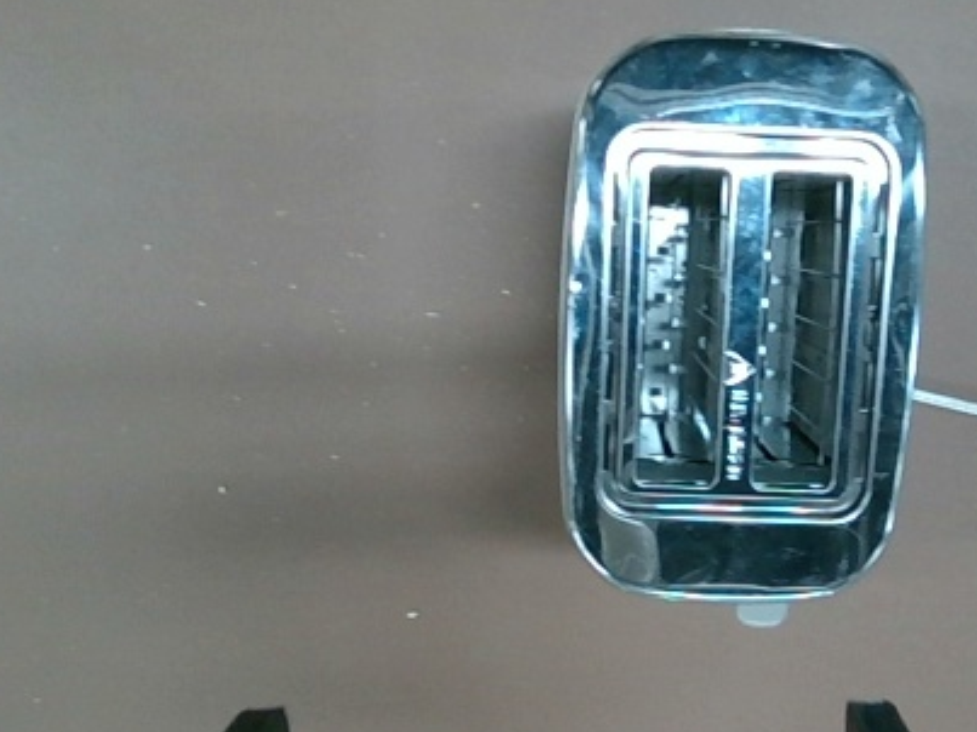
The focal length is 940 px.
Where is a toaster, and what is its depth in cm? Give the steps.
Pixel: (740, 347)
Edges: (729, 599), (751, 35)
Size in the image = sqrt((751 - 729)^2 + (599 - 35)^2) = 564 px
True size ≈ 24.5 cm
Distance = focal length * true size / size in the image = 940 * 24.5 / 564 = 40.8 cm
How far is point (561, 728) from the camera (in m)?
0.621
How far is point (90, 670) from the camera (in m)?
0.606
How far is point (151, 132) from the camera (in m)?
0.556
